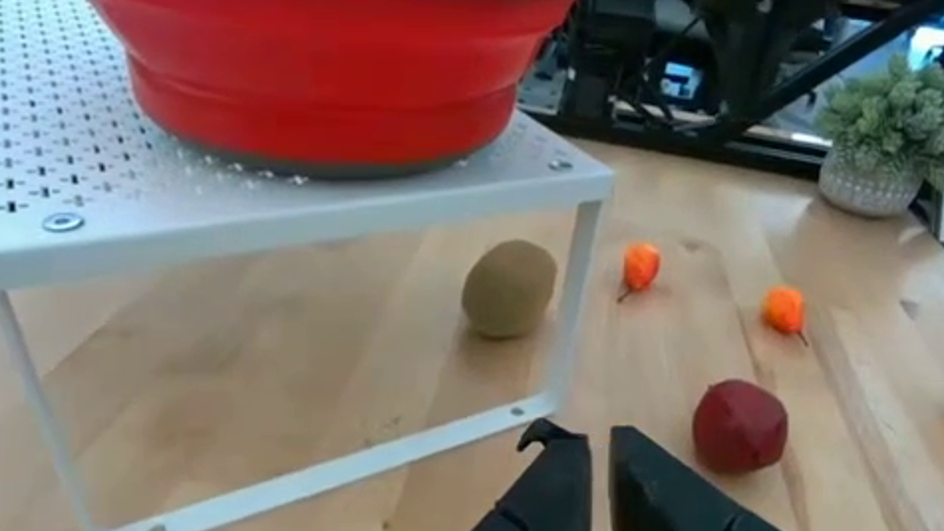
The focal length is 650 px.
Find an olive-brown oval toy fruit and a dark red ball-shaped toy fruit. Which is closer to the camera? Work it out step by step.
Olive-brown oval toy fruit: at (505, 297), depth ≈ 37.1 cm
Dark red ball-shaped toy fruit: at (740, 416), depth ≈ 31.0 cm
Compare the depths: 31.0 < 37.1
Answer: dark red ball-shaped toy fruit
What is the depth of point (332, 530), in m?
0.27
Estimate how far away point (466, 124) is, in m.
0.22
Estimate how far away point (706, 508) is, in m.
0.07
